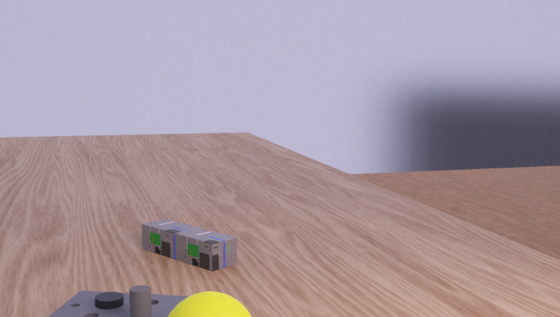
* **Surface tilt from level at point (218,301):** 21 deg
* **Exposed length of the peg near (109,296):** 7 millimetres
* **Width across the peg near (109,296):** 23 millimetres
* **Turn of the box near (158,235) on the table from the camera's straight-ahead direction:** 47 deg
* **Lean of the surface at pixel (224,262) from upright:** 0 deg
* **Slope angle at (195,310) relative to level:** 35 deg
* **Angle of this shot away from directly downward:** 82 deg
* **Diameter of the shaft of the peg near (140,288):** 16 millimetres
